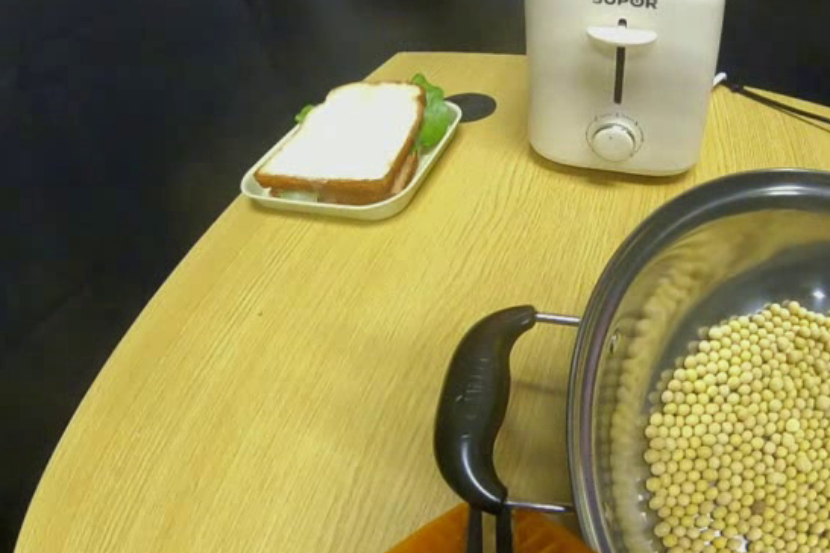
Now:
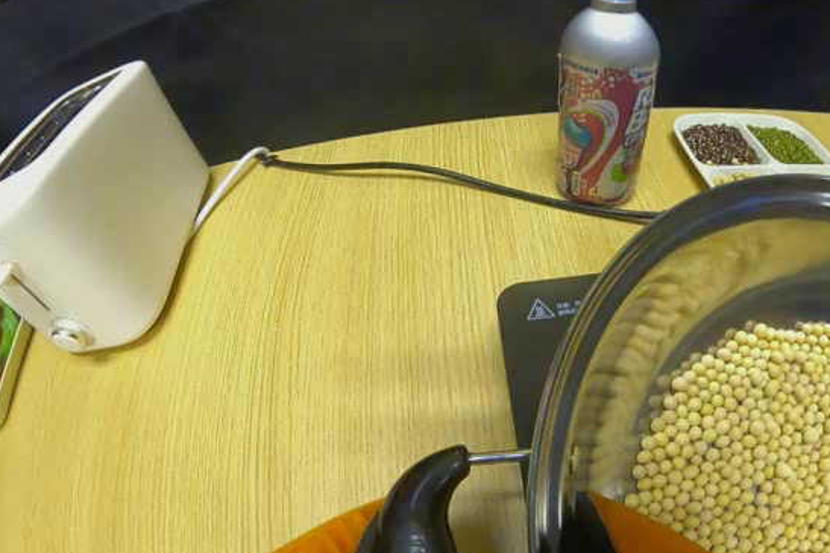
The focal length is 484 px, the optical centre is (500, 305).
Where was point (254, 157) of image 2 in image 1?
[723, 80]
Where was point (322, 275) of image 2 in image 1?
out of view
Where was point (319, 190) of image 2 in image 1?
[807, 129]
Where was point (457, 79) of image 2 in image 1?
out of view
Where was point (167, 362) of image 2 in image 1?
hidden
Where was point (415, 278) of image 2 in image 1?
out of view
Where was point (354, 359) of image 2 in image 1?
out of view
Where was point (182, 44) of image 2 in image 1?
out of view
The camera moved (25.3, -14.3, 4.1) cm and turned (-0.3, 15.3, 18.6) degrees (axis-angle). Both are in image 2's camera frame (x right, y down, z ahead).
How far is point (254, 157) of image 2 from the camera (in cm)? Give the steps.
Match in image 1: (723, 80)
Lens distortion: too large to triangulate
Estimated depth ≈ 40.0 cm
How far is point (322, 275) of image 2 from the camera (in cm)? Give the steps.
Match in image 1: out of view, so can't triangulate
Estimated depth ≈ 30.9 cm
